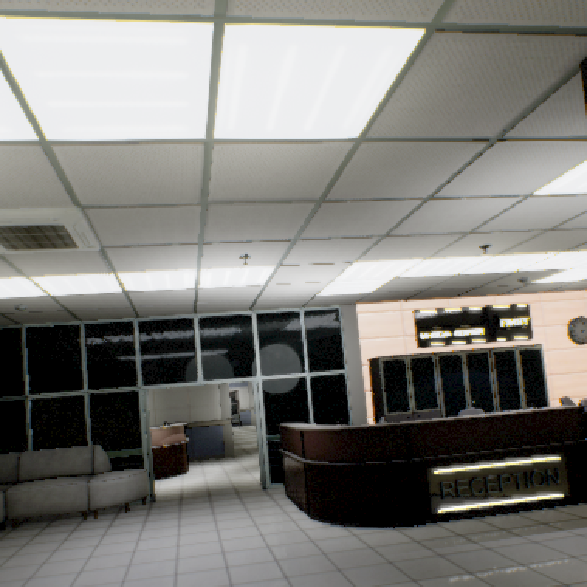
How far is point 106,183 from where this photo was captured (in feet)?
12.1

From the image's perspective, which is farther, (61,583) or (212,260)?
(212,260)

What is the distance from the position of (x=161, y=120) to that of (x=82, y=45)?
674mm

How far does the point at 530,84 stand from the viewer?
316 cm

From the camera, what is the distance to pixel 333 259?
6.37 metres

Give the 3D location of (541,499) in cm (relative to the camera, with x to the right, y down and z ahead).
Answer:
(300, 253, 594)

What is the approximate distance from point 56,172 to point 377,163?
2.29 metres

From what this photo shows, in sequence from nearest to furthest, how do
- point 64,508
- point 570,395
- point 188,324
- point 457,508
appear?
point 457,508, point 64,508, point 188,324, point 570,395

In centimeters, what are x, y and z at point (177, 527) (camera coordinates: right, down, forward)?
(-158, 318, 624)

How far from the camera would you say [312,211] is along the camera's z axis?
15.5ft

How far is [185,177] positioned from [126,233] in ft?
4.11

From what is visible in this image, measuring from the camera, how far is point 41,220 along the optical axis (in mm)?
4052

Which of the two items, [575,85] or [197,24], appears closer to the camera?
[197,24]

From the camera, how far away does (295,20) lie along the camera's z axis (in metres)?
2.45

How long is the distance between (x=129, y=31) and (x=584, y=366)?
10864 mm

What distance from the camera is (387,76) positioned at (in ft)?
9.56

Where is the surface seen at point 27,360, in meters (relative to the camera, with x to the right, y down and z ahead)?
(-4.63, 1.17, 8.21)

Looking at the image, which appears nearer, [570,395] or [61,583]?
[61,583]

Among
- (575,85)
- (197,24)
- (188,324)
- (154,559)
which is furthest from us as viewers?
(188,324)

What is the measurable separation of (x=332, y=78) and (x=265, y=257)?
10.7 feet

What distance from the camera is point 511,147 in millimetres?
3934

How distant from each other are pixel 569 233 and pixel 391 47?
465 cm

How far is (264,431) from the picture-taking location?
879cm
